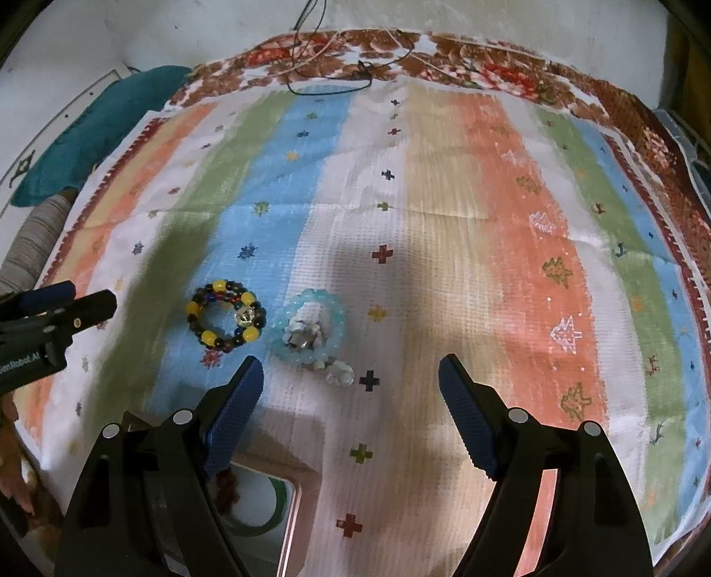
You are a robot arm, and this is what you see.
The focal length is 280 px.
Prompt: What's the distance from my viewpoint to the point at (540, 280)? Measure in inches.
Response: 9.2 in

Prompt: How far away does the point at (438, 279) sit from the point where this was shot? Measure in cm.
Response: 24.2 cm

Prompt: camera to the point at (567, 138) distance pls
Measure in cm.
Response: 37.3 cm

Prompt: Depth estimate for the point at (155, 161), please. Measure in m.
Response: 0.414 m

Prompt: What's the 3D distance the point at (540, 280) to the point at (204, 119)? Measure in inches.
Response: 26.7 in

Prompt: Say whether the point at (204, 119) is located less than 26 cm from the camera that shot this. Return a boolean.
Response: False

